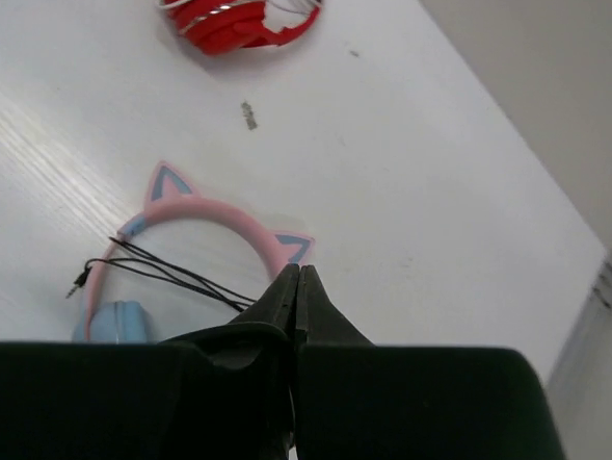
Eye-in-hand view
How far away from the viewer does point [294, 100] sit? approx. 18.4 in
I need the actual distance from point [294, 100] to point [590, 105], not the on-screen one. approx. 14.9 in
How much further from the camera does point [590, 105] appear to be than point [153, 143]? approx. 4.0 in
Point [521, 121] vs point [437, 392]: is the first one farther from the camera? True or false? true
